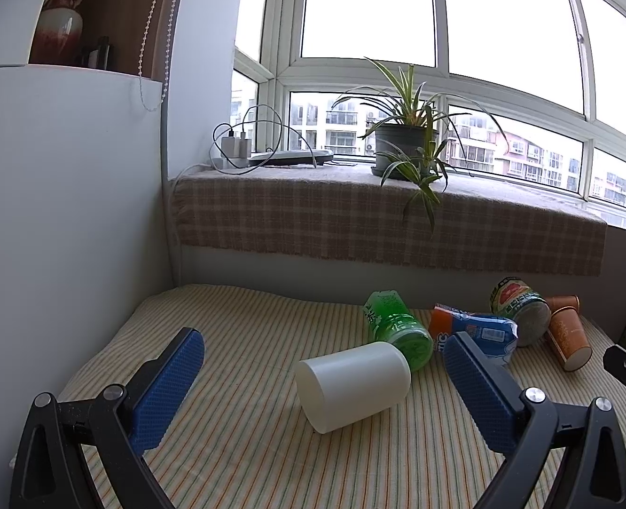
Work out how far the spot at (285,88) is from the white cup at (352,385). It comes to 1173 mm.
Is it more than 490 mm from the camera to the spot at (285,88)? Yes
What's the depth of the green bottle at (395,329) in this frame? Around 307 mm.
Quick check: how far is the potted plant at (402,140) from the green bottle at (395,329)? My estimate is 392 mm.
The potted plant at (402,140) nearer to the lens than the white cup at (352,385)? No
